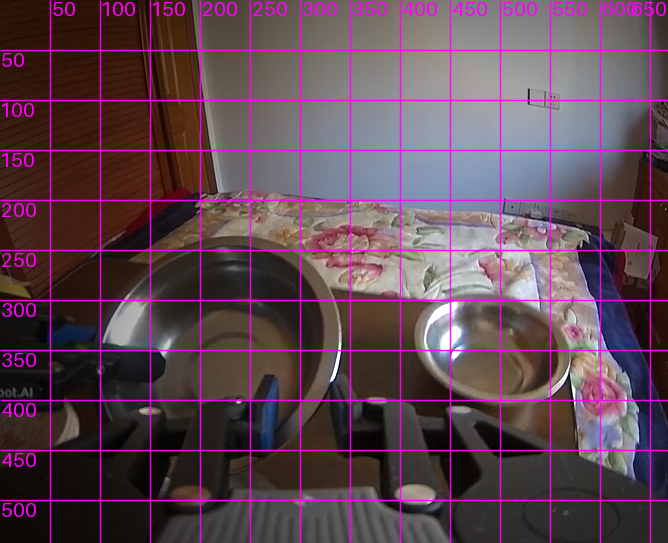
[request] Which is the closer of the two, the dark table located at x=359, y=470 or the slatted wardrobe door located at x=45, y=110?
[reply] the dark table
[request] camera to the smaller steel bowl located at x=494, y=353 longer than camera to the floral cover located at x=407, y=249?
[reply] no
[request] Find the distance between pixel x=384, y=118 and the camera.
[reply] approximately 1.866 meters
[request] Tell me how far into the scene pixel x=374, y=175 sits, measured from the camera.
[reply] approximately 2.033 meters
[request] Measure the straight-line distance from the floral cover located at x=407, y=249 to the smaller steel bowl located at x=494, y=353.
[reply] approximately 0.780 meters
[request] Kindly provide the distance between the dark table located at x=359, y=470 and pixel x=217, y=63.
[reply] approximately 2.343 meters
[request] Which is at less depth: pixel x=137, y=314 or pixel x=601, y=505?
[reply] pixel x=601, y=505
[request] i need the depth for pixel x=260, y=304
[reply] approximately 0.180 meters
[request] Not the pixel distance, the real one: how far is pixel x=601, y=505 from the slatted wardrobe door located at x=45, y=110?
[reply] approximately 1.200 meters
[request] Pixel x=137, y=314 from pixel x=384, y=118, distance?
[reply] approximately 1.918 meters
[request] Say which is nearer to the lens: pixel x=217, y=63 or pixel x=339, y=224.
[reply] pixel x=339, y=224
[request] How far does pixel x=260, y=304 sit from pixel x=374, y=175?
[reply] approximately 1.947 meters
